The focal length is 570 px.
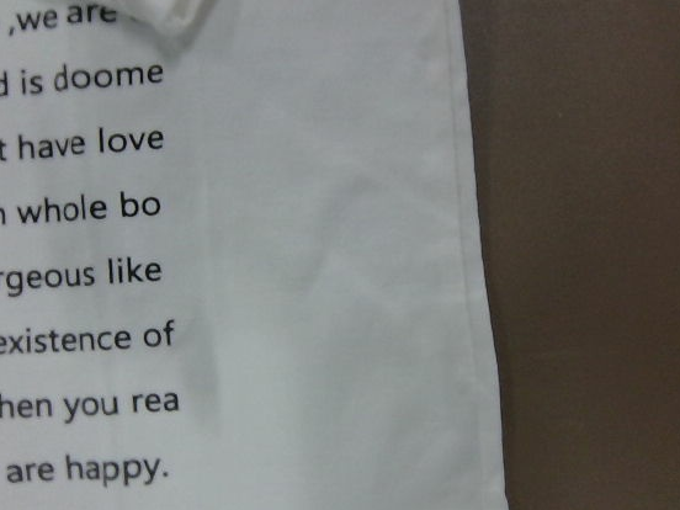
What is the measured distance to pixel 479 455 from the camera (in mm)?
183

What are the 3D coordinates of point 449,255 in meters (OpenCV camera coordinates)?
(0.036, 0.000, 0.185)

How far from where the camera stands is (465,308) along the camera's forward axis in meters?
0.184

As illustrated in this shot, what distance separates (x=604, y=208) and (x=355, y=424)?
0.107m

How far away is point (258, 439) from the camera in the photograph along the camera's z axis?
19.1 centimetres

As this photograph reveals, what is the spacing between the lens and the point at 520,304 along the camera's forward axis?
0.185 m

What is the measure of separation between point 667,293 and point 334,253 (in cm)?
10.8

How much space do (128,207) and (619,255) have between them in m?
0.163

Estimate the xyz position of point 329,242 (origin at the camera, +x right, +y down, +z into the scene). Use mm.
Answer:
(-3, -4, 189)

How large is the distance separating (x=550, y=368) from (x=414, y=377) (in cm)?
4.4

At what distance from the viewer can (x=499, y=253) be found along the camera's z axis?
0.185 m

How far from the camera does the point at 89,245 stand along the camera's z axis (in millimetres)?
196

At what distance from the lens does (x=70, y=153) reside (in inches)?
7.77

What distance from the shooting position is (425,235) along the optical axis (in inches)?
7.31

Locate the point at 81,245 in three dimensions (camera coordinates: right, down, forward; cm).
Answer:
(-8.8, -0.3, 19.6)

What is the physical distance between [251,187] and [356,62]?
0.054 meters

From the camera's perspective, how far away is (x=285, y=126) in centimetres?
19.1

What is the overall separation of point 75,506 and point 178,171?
120mm
